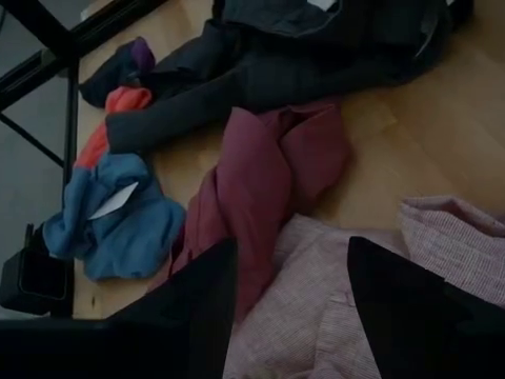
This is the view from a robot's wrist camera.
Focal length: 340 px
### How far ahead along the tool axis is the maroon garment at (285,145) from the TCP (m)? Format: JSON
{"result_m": 0.162}

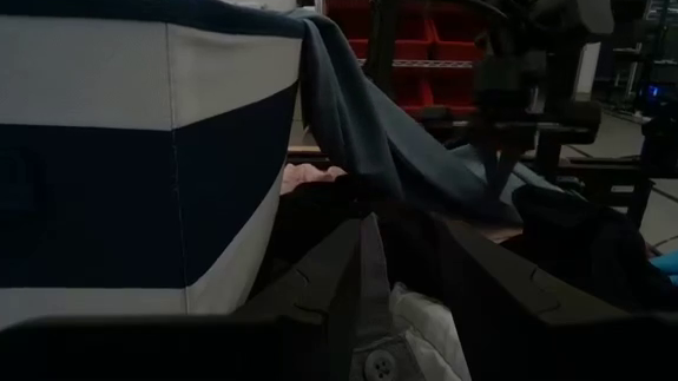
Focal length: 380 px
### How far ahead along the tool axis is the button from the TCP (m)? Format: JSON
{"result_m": 0.043}

